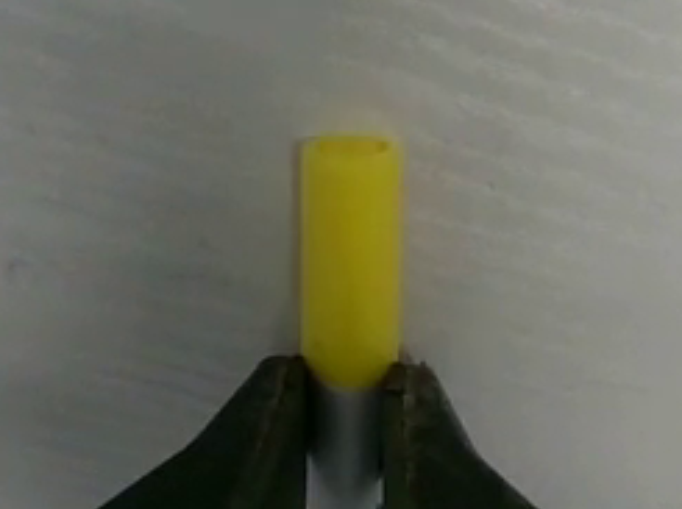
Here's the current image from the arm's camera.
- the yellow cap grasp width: 1.3 cm
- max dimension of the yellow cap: 3.4 cm
